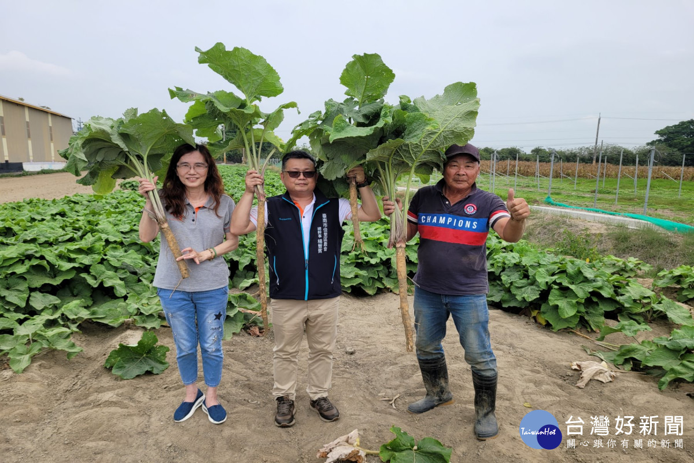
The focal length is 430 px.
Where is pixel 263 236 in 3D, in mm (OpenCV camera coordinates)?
(-589, 39, 3033)

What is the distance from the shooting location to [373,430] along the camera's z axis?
3309 millimetres

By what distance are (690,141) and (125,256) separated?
55205mm

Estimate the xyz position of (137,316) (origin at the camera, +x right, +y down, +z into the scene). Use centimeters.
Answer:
(-229, 93, 470)

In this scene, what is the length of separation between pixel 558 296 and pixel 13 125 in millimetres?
51091

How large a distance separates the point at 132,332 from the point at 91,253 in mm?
1928

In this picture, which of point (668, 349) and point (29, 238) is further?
point (29, 238)

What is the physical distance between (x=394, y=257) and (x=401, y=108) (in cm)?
379

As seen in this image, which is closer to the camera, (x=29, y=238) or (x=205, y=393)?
(x=205, y=393)

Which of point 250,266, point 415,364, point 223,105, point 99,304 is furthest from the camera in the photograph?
point 250,266

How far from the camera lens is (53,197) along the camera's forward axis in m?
20.8

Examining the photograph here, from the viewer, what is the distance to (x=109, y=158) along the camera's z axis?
3098 mm

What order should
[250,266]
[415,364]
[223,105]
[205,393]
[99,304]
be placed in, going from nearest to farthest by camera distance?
1. [223,105]
2. [205,393]
3. [415,364]
4. [99,304]
5. [250,266]

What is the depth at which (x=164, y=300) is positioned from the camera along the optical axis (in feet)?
10.1

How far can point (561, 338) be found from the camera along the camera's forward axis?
5.16 metres

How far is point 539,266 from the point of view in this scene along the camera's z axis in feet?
19.5

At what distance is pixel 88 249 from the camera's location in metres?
5.93

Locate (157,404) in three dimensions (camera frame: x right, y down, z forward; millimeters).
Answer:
(-1560, 1427, 3547)

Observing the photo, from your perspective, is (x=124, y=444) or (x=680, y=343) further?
(x=680, y=343)

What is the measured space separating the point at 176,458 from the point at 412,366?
234 cm

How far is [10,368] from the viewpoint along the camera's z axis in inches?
152

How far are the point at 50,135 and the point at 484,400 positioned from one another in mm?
59428

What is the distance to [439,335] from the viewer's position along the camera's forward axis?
131 inches
